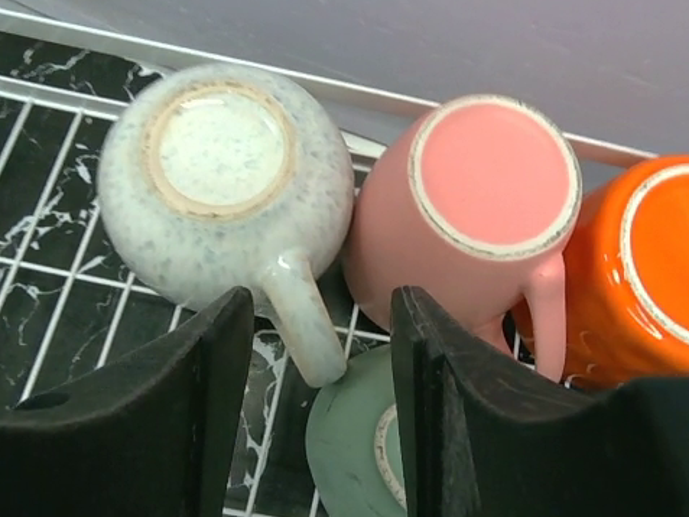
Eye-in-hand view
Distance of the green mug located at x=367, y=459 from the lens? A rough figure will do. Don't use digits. twenty-one centimetres
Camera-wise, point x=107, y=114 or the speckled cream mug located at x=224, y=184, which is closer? the speckled cream mug located at x=224, y=184
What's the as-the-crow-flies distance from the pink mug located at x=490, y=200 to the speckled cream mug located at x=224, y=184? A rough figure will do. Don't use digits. nine centimetres
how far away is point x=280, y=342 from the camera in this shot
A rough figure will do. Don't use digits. thirty-one centimetres
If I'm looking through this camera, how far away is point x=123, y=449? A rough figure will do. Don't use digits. six centimetres
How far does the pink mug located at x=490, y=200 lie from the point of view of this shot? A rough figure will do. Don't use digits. eighteen centimetres
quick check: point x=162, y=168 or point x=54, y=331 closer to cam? point x=162, y=168
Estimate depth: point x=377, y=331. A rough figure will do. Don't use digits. twenty-seven centimetres
